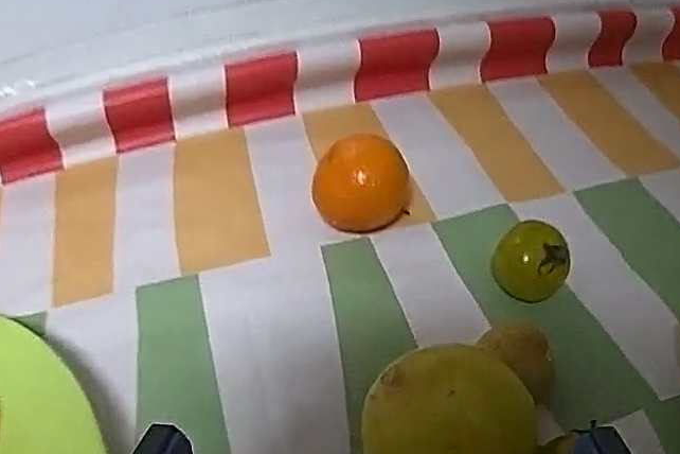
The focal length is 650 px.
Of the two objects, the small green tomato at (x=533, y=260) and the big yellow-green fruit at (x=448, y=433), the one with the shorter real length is the small green tomato.
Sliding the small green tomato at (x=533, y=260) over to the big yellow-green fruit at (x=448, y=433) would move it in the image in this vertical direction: down.
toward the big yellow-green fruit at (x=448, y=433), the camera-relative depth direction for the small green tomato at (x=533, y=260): closer
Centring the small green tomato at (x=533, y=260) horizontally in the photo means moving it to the left.
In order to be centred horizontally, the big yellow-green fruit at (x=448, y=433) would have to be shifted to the left.
